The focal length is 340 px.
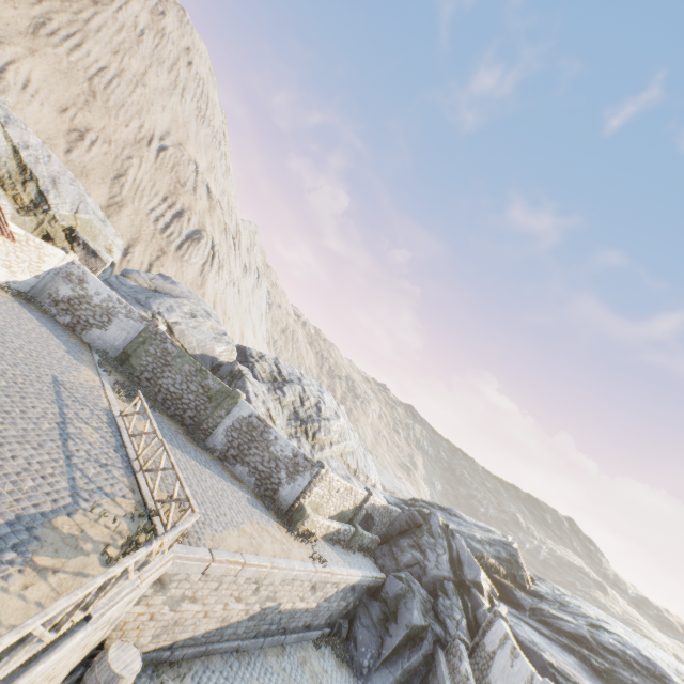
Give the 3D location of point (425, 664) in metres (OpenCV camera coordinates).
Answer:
(4.07, 15.62, 16.58)

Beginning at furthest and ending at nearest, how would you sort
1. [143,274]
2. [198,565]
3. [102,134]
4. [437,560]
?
[102,134] → [143,274] → [437,560] → [198,565]

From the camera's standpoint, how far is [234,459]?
1769 cm

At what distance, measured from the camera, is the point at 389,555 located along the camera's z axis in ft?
72.2

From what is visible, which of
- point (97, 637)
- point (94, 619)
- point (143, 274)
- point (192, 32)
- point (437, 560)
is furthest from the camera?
point (192, 32)

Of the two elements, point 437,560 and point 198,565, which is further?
point 437,560

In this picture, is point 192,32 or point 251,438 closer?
point 251,438

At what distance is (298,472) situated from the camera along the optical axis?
17516 mm

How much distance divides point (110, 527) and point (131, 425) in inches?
207

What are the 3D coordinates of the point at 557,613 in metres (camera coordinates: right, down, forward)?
(14.62, 18.47, 23.22)

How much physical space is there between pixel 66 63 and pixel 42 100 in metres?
8.82

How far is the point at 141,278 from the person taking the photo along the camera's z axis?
24531 millimetres

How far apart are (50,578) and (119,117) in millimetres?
56578

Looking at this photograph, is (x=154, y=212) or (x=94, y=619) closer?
(x=94, y=619)

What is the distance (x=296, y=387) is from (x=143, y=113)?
49417mm

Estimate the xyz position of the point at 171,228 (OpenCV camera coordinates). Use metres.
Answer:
(-22.45, -14.99, 45.03)

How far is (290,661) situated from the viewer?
1402cm

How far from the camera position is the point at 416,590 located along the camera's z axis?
18.6 m

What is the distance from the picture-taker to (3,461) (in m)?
7.85

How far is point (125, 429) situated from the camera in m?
13.2

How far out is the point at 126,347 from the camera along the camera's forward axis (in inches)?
750

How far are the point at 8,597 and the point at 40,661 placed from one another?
3.83ft

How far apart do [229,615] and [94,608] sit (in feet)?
22.7
